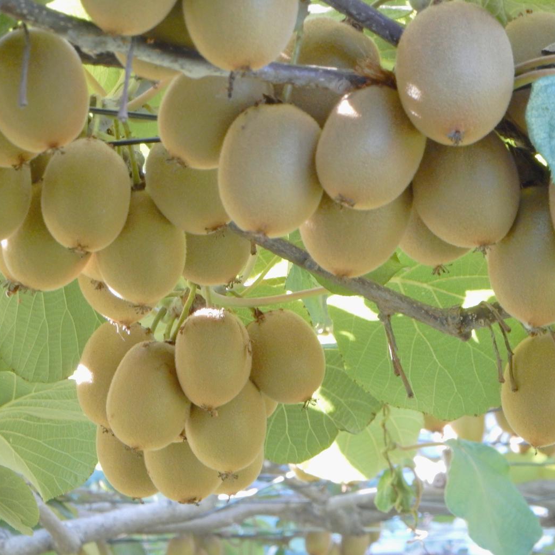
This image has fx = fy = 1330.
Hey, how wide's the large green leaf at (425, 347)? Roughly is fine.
11 cm
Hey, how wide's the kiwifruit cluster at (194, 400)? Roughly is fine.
13 cm
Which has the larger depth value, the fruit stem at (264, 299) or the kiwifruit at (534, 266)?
the fruit stem
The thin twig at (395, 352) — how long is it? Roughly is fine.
5 cm
